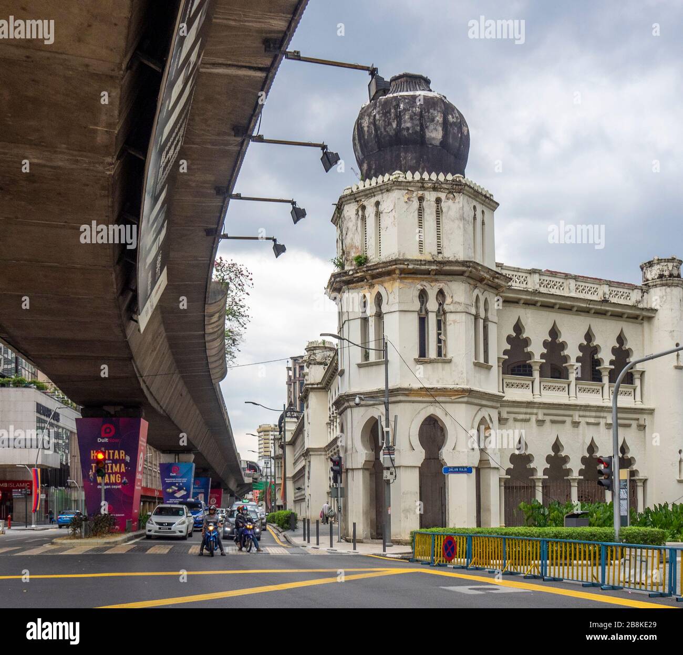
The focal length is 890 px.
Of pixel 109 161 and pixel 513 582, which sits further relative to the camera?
pixel 513 582

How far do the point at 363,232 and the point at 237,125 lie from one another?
71.4 feet

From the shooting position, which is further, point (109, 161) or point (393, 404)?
point (393, 404)

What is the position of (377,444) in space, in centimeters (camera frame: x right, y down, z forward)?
(164, 534, 4069)

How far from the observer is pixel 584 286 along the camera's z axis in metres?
41.5

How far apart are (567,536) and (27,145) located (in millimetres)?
17953

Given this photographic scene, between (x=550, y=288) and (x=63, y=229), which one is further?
(x=550, y=288)

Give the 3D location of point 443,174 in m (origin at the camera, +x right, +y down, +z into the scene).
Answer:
(4.18, -6.28, 36.53)

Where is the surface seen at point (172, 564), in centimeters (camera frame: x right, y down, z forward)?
(-426, 599, 2252)

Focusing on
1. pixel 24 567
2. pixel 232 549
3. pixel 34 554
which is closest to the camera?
pixel 24 567

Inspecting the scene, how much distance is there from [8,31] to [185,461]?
59146 millimetres

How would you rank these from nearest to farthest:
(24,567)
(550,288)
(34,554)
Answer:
(24,567) < (34,554) < (550,288)

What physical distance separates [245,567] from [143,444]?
17.4 metres

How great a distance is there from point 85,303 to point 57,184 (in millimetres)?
7607

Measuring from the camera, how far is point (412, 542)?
29344 mm

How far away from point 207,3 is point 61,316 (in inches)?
539

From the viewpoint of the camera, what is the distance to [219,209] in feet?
62.4

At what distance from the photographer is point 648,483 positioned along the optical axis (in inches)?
1663

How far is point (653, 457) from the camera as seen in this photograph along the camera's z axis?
42.3 meters

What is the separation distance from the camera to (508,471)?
39.4 metres

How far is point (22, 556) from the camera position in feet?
85.8

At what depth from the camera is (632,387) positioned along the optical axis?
42.7 meters

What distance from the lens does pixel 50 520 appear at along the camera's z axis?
78.8 meters
